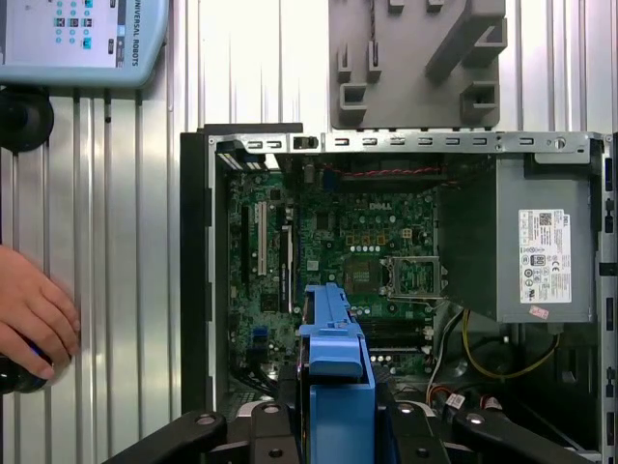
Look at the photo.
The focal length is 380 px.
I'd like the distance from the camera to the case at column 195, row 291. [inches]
11.9 inches.
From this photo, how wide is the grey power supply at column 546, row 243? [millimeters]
151 millimeters.
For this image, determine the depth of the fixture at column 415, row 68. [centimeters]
47.1 centimeters.
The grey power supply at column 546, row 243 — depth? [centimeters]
31.5 centimeters.
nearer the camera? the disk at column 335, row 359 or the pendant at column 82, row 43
The disk.
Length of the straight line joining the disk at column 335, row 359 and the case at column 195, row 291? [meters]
0.200 meters.
